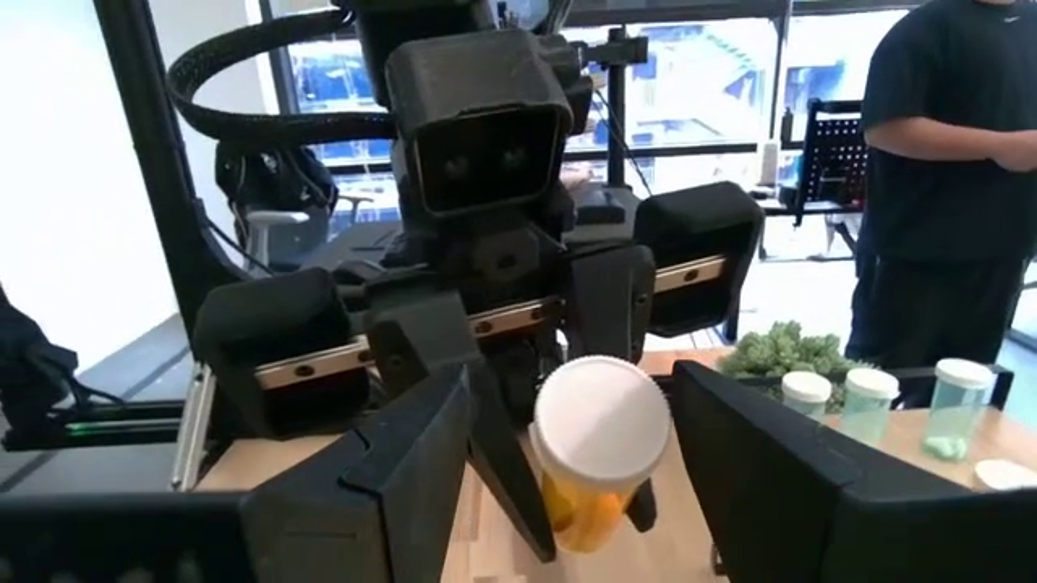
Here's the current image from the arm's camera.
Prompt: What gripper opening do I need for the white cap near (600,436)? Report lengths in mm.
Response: 27 mm.

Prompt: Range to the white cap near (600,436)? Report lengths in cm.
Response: 10.4 cm.

